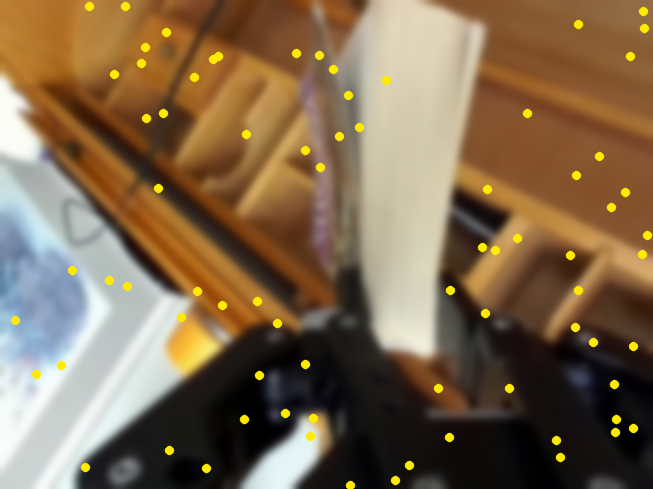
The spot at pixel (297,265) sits 53.8 cm from the camera.
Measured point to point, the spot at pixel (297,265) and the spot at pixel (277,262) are 2.6 cm apart.
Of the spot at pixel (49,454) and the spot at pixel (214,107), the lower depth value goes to the spot at pixel (214,107).
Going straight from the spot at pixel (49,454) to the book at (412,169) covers 109.6 cm.
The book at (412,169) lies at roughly 16.0 cm from the camera.
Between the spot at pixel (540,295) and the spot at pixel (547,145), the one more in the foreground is the spot at pixel (540,295).
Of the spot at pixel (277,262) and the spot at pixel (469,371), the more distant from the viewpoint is the spot at pixel (277,262).
